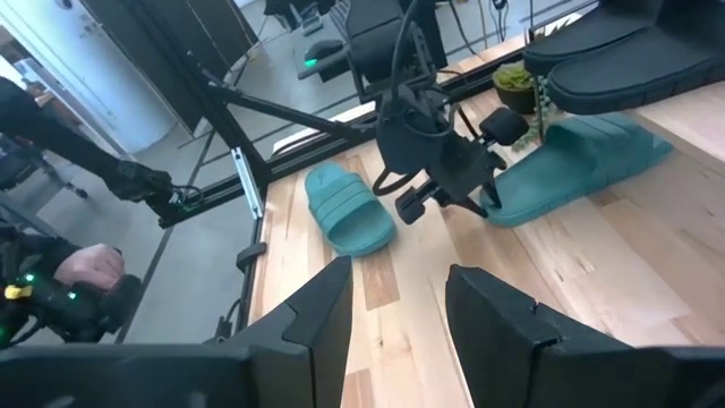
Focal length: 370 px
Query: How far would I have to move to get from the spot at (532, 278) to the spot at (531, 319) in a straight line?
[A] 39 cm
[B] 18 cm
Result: [A] 39 cm
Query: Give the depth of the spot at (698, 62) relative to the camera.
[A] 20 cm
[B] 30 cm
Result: [B] 30 cm
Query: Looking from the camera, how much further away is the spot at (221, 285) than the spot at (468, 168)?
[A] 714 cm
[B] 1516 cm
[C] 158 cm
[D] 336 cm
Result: [C] 158 cm
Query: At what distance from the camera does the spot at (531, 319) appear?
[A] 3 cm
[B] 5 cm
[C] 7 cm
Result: [C] 7 cm
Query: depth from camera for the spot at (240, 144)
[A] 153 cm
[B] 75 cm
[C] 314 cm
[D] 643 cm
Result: [B] 75 cm
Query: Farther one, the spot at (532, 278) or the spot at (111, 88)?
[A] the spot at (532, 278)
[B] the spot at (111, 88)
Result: [B] the spot at (111, 88)
